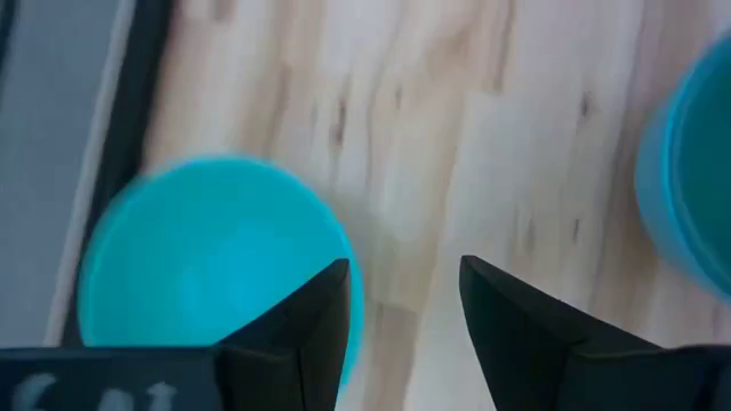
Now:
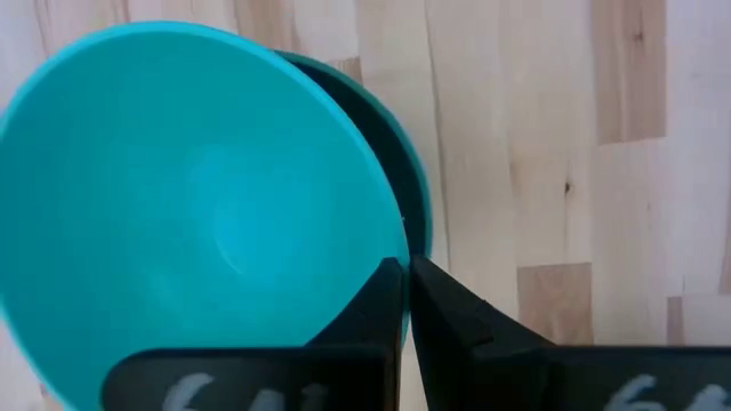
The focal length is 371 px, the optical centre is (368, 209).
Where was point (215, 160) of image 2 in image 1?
out of view
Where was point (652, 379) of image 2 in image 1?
on the gripper
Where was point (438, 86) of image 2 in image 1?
out of view
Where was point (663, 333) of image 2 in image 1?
out of view
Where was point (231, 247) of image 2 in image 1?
out of view
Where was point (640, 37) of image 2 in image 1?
out of view
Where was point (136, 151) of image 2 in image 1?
out of view
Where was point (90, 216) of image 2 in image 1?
out of view
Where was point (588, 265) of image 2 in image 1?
out of view
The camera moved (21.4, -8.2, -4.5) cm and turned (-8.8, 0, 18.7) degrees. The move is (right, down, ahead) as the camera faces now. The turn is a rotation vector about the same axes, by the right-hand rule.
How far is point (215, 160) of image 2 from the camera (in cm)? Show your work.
Same point in image 1: out of view, so can't triangulate
Depth by eye ≈ 15.4 cm
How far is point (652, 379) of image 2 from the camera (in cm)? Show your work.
Same point in image 1: it moves with the camera, so can't triangulate
Depth by eye ≈ 3.5 cm
